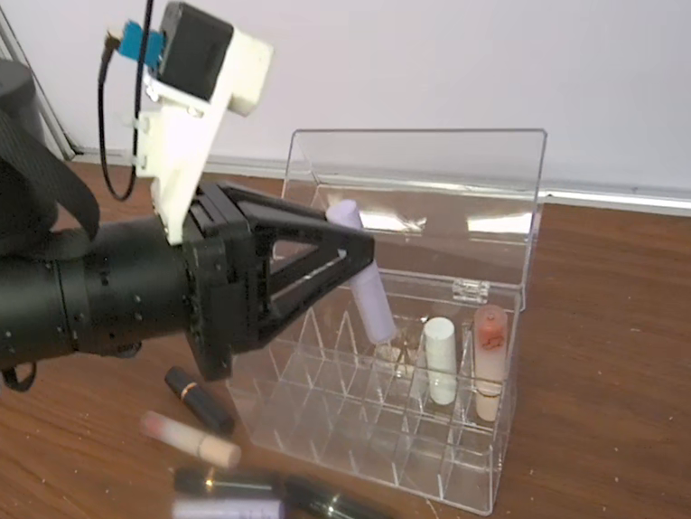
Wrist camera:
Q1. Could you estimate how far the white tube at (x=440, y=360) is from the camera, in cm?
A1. Approximately 43.3 centimetres.

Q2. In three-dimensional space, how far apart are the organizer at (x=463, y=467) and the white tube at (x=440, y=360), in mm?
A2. Approximately 68 millimetres.

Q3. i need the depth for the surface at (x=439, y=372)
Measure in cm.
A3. Approximately 44.1 centimetres.

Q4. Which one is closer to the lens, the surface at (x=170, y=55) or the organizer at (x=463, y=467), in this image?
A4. The surface at (x=170, y=55).

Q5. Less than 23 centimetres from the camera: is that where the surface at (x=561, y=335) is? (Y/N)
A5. N.

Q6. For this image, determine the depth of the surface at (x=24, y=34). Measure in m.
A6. Approximately 0.750 metres.

